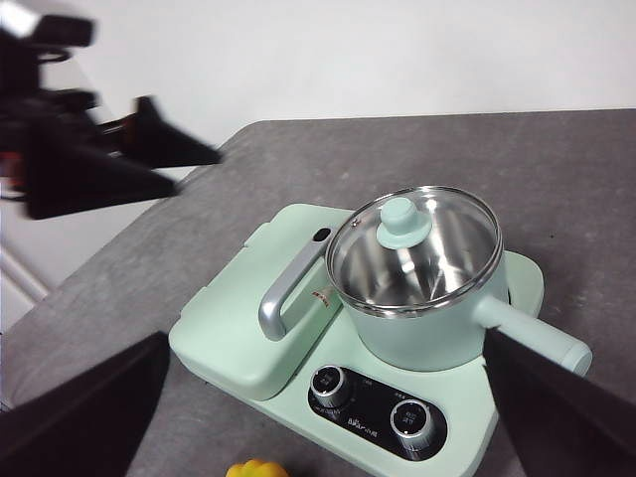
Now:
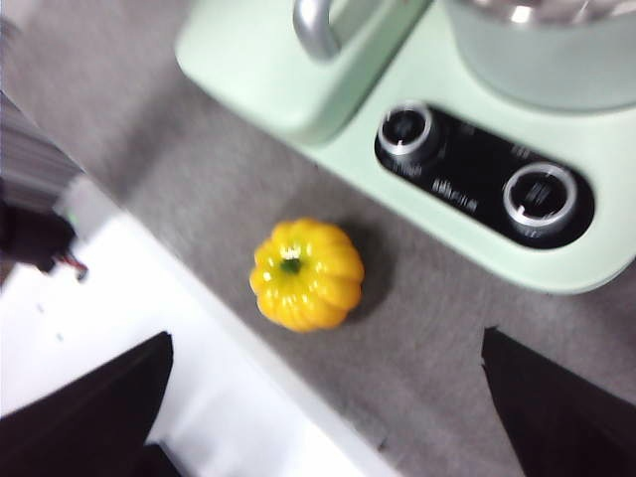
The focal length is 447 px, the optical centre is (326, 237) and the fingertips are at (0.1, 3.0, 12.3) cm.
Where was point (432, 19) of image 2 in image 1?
[343, 317]
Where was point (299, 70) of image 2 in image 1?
[258, 345]
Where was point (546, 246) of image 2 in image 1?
[421, 459]
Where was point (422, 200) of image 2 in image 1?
[340, 433]
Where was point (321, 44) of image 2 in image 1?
[275, 327]
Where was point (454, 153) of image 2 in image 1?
[360, 398]
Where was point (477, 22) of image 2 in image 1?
[366, 316]
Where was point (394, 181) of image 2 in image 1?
[321, 421]
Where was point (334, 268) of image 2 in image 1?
out of view
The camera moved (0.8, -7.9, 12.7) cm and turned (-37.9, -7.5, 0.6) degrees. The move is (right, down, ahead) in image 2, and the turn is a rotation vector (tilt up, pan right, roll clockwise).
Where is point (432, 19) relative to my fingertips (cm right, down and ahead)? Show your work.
Same point in image 1: (343, 317)
Lens distortion: small
Corrected for the turn = (343, 317) rotated by (37.9, 7.5, -0.6) degrees = (409, 0)
Parallax in x = 409 - 432 = -23 px
Pixels from centre = 409 - 326 = 83 px
Depth = (focal length * move right - pixels from centre * move ahead) / parallax = (447 * 0.8 - 83 * 12.7) / (-23) = (357.6 - 1054.1) / (-23) = -696.5 / (-23) = 30.3 cm
Right of the camera = (x - centre x) * depth / focal length = (432 - 326) * 30.3 / 447 = 7.2 cm
Down from the camera = (y - centre y) * depth / focal length = (19 - 237) * 30.3 / 447 = -14.8 cm
From the fingertips = (right, down, depth) - fingertips = (7.2, -14.8, 30.3) - (0.1, 3.0, 12.3) = (7.1, -17.8, 18.0) cm
If I closed now, would that point be between the fingertips? no
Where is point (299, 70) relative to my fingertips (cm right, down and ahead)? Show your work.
Same point in image 1: (258, 345)
Lens distortion: small
Corrected for the turn = (258, 345) rotated by (37.9, 7.5, -0.6) degrees = (316, 36)
Parallax in y = 36 - 70 = -34 px
Pixels from centre = 36 - 237 = -201 px
Depth = (focal length * move down - pixels from centre * move ahead) / parallax = (447 * (-7.9) - (-201) * 12.7) / (-34) = (-3531.3 - (-2552.7)) / (-34) = -978.6 / (-34) = 28.8 cm
Right of the camera = (x - centre x) * depth / focal length = (299 - 326) * 28.8 / 447 = -1.7 cm
Down from the camera = (y - centre y) * depth / focal length = (70 - 237) * 28.8 / 447 = -10.8 cm
From the fingertips = (right, down, depth) - fingertips = (-1.7, -10.8, 28.8) - (0.1, 3.0, 12.3) = (-1.8, -13.8, 16.5) cm
If I closed now, would that point be between the fingertips? no
